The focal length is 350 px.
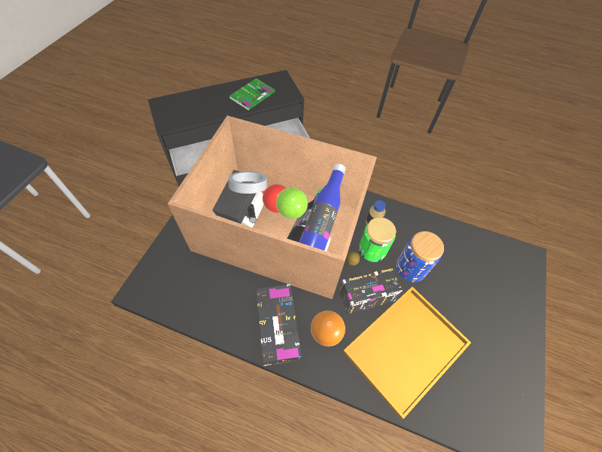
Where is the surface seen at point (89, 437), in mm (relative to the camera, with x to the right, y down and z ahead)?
(-886, 883, 1466)

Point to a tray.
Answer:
[406, 351]

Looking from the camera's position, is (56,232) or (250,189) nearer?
(250,189)

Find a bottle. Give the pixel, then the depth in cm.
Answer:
[376, 211], 94.5 cm

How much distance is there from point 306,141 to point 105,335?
4.750 ft

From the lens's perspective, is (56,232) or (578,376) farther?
(56,232)

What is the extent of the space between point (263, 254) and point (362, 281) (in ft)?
0.81

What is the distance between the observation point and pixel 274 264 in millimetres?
837

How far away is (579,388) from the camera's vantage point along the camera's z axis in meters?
1.65

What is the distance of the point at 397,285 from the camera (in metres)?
0.84

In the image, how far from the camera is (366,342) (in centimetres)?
83.6

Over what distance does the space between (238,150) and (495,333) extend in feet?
2.70

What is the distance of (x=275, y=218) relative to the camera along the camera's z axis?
1.01 metres

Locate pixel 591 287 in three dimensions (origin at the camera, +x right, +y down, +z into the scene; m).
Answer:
(1.589, 0.336, 1.921)

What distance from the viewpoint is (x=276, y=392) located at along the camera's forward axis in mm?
1585

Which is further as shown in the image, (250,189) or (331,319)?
(250,189)

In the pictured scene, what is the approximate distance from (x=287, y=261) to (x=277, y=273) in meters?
0.09

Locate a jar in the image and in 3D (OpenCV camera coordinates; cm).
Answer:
[377,239], at (18.7, 3.2, 85.9)

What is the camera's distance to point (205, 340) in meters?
0.83

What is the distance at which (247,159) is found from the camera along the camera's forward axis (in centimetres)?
101.9
